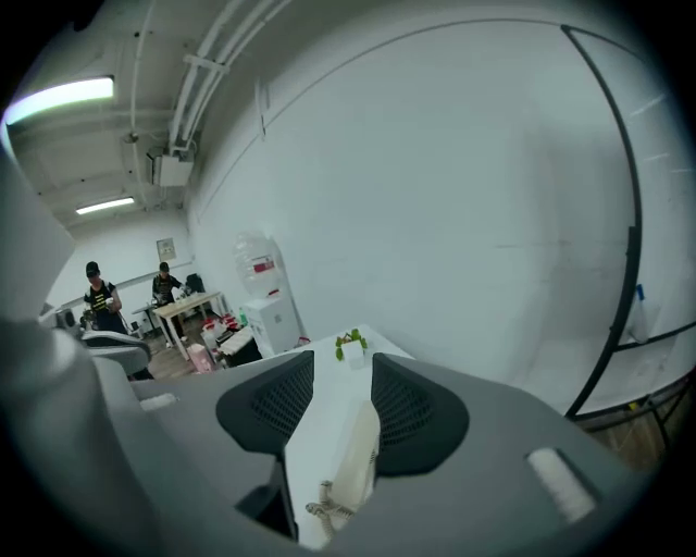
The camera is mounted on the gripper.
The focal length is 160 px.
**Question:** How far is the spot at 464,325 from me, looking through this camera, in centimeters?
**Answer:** 58.8 cm.

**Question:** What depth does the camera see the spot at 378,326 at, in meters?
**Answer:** 0.837 m.

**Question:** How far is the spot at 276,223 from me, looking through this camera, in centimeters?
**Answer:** 108.8 cm.

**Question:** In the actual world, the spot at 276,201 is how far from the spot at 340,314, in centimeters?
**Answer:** 86.7 cm.

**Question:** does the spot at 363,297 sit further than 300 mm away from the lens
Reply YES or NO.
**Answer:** YES.

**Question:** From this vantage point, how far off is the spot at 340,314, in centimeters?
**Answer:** 96.8 cm.

